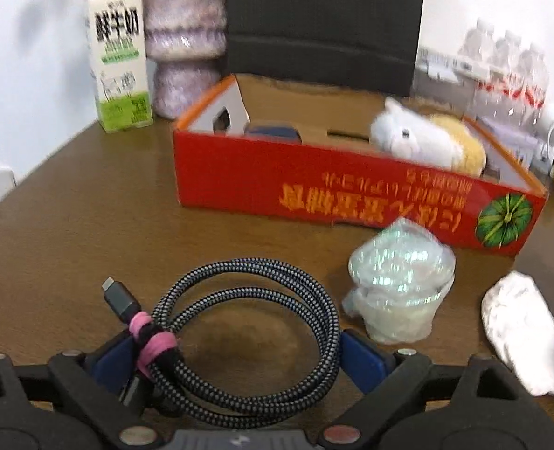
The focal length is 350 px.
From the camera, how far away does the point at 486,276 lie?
0.255m

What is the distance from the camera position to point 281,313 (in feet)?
0.683

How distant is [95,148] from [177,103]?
139mm

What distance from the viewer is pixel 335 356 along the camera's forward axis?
137mm

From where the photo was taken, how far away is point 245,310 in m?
0.207

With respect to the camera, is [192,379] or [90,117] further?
[90,117]

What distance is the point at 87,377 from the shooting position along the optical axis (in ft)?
0.239

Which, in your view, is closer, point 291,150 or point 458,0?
point 291,150

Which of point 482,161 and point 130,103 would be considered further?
point 130,103

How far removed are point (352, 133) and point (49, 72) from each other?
586 mm

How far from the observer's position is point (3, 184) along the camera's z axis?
26.85 inches

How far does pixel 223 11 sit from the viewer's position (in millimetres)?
409

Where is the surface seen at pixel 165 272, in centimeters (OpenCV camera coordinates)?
(-7.6, 3.2, 22.9)

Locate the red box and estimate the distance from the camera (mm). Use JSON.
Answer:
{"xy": [336, 194], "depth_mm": 268}

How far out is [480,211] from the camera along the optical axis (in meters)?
0.257

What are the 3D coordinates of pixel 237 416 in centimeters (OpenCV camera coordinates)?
(-1.4, 7.2, 11.6)

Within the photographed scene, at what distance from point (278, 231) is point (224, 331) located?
0.106 metres

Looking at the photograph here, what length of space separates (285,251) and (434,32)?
493mm
